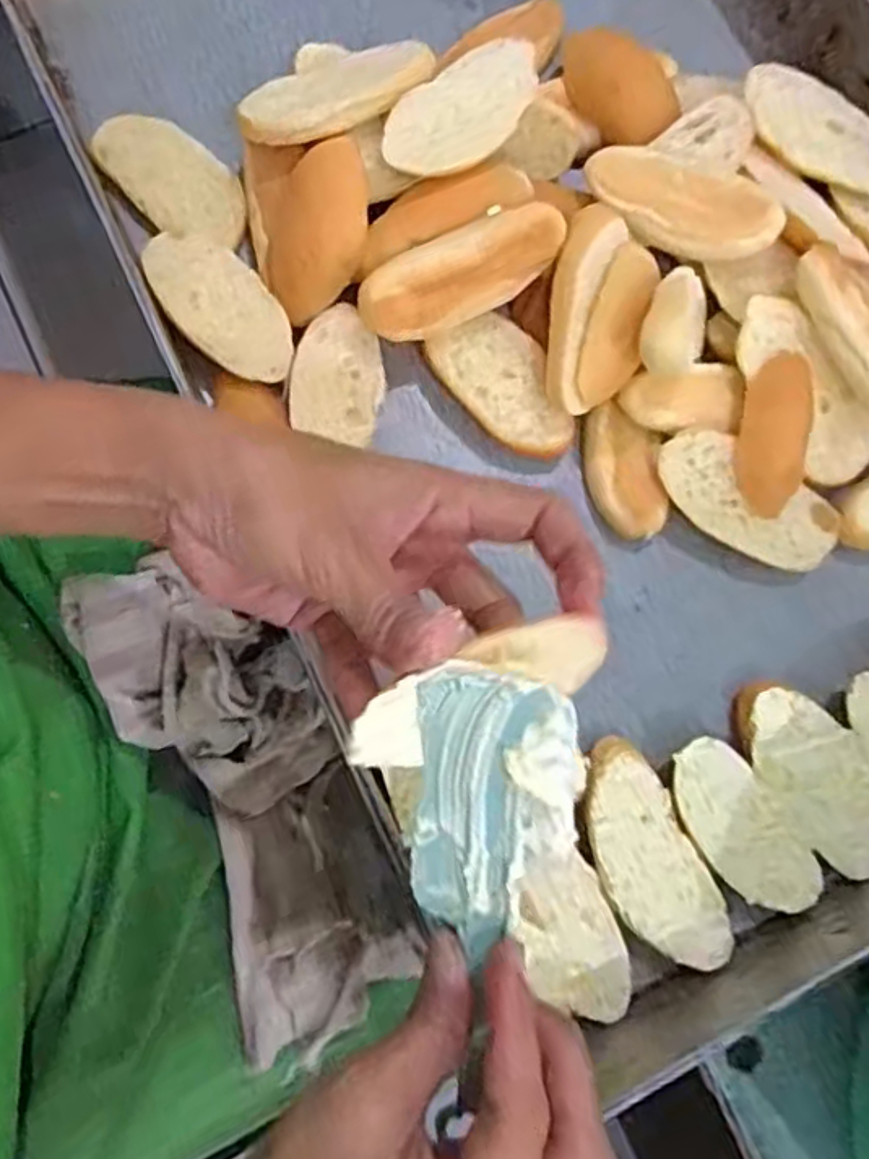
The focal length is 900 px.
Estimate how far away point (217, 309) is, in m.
0.415
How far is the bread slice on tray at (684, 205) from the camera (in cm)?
41.6
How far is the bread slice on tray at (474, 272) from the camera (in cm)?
41.1
